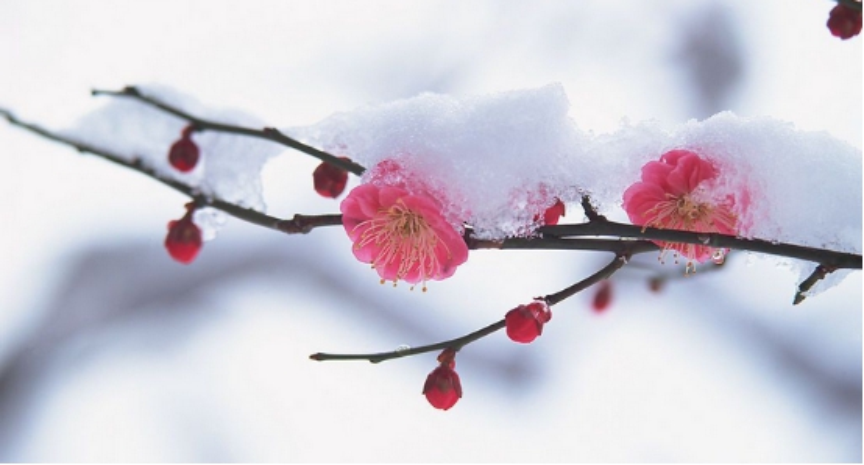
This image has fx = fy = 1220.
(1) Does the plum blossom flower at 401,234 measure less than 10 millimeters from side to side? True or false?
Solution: False
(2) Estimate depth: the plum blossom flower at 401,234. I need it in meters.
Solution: 0.257 meters
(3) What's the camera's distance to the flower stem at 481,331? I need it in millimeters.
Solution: 244 millimeters
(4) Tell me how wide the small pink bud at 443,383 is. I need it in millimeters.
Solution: 7 millimeters
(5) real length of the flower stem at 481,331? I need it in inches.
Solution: 2.7 inches
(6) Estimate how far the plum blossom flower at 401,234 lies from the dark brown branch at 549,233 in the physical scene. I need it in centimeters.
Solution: 4.1 centimeters
